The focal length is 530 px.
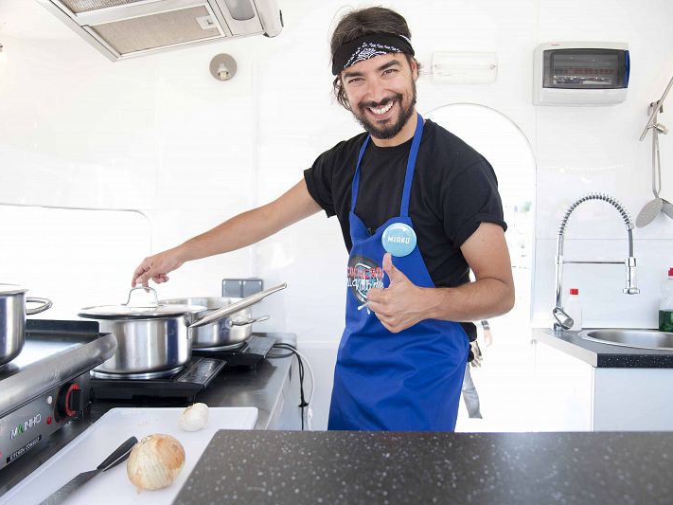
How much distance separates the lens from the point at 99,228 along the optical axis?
86.0 inches

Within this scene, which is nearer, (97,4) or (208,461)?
(208,461)

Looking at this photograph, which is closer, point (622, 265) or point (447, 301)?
point (447, 301)

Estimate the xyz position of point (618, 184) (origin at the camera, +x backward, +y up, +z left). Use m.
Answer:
(-2.23, 0.28, -1.17)

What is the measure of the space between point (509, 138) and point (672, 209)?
2.33 feet

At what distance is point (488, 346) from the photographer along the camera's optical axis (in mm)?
2344

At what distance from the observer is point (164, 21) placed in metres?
1.35

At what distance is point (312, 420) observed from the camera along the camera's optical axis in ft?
7.15

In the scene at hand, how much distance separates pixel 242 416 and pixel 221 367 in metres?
0.32

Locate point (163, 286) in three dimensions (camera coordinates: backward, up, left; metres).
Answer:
(-2.18, -0.14, 0.71)

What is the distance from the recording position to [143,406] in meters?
1.21

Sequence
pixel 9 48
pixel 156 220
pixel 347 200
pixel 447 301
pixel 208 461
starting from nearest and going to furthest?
1. pixel 208 461
2. pixel 447 301
3. pixel 347 200
4. pixel 9 48
5. pixel 156 220

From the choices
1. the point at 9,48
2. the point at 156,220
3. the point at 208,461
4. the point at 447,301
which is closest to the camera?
the point at 208,461

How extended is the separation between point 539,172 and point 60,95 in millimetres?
1881

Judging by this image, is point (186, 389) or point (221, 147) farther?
point (221, 147)

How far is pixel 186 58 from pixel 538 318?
1.79 meters

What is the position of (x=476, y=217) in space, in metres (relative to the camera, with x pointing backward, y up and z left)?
(-1.17, 0.08, -0.31)

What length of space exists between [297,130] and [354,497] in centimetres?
203

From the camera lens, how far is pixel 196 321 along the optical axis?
130 cm

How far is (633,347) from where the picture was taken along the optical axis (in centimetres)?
181

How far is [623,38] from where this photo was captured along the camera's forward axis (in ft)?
7.29

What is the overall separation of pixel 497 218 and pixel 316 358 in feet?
3.94

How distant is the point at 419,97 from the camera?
86.0 inches
